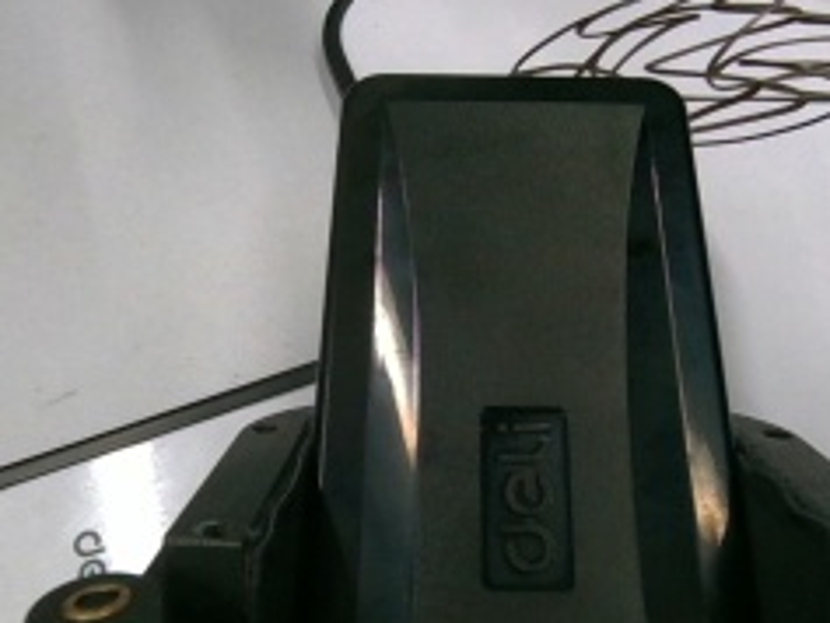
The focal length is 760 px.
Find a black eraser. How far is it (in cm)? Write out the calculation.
Position in the image: (516, 442)
Edge pixels: (322, 448), (728, 454)
Span in the image = sqrt((728 - 322)^2 + (454 - 448)^2) = 406 px
True span: about 4.2 cm
Distance = focal length * true span / span in the image = 760 * 4.2 / 406 = 7.9 cm
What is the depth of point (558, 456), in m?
0.08
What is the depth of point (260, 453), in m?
0.08
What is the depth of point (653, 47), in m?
0.15
